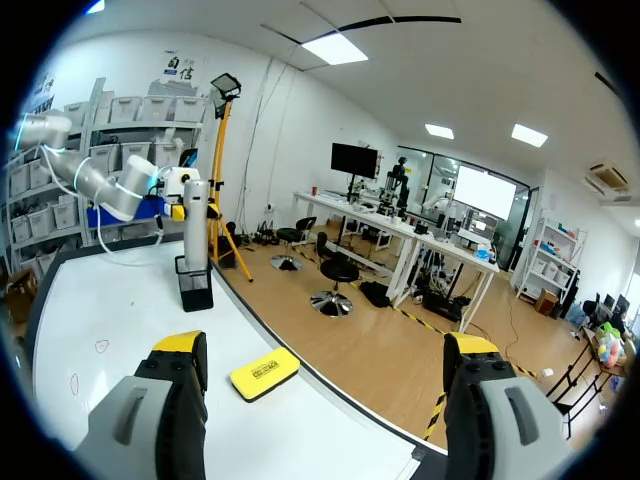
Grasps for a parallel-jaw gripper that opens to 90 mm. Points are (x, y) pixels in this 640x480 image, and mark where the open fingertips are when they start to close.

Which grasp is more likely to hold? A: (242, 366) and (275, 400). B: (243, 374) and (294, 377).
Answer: A

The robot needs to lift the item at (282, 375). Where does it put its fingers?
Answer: [[253, 359], [288, 394]]

